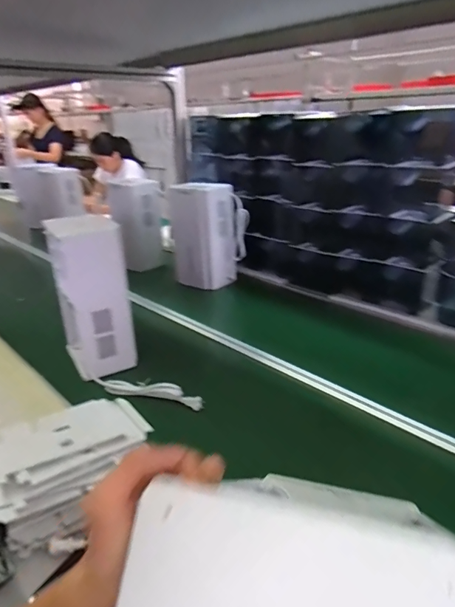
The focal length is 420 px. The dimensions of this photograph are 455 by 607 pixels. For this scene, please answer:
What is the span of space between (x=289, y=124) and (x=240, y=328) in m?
0.772

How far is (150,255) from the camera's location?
2050 millimetres

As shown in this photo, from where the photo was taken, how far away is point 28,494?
0.578 meters

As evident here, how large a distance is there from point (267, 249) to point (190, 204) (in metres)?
0.361

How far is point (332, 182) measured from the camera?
4.996 feet

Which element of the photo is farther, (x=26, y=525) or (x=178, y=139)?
(x=178, y=139)

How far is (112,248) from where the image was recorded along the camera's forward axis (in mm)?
978

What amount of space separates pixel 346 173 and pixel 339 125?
16.1 centimetres

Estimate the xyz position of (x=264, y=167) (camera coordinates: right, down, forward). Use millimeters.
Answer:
(156, -578, 1782)

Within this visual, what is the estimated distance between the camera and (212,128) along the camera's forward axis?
1.808 meters

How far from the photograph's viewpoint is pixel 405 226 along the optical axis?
1339 millimetres

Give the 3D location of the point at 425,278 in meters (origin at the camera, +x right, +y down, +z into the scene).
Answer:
(0.642, -0.082, 1.352)

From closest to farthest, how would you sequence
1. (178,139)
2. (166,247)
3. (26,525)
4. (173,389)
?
(26,525), (173,389), (178,139), (166,247)

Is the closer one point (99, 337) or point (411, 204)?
point (99, 337)

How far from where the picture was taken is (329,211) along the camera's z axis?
1.585 meters

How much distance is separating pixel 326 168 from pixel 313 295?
45.7 cm

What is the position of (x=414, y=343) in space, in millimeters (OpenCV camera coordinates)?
(518, 109, 1155)

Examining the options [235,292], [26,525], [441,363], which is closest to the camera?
[26,525]

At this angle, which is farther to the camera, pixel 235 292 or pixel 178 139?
pixel 178 139

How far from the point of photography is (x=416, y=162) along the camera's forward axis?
1214 mm

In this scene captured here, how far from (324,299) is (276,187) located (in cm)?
62.6

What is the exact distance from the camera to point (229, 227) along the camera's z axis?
1.633 meters

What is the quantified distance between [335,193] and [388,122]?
0.284 m
